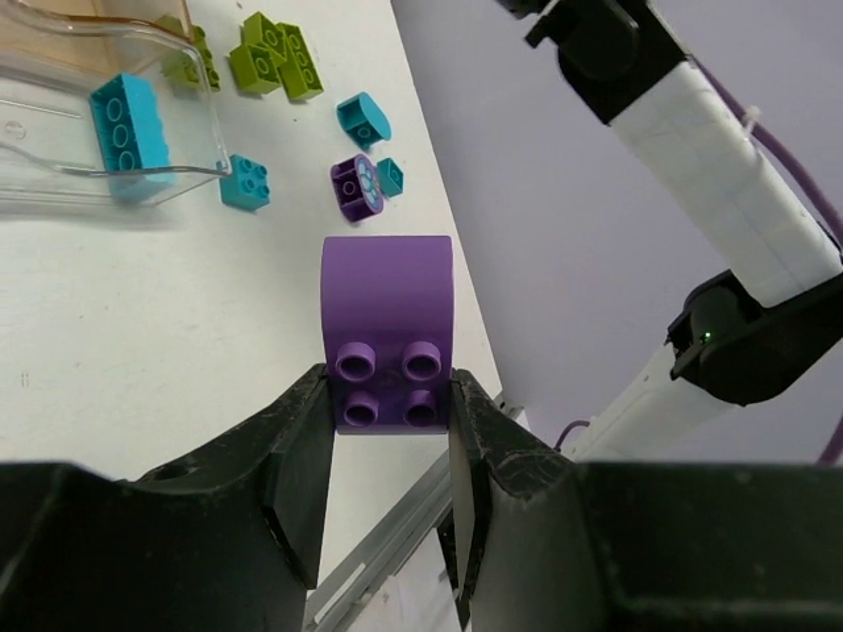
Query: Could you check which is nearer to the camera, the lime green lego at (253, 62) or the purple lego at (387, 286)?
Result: The closer one is the purple lego.
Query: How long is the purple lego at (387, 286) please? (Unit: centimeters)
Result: around 5.5cm
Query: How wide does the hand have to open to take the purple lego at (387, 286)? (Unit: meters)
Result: 0.032m wide.
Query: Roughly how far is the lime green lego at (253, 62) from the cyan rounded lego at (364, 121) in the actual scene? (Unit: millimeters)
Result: Somewhere around 155mm.
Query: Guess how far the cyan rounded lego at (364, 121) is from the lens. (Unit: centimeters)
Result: Maybe 56.3cm.
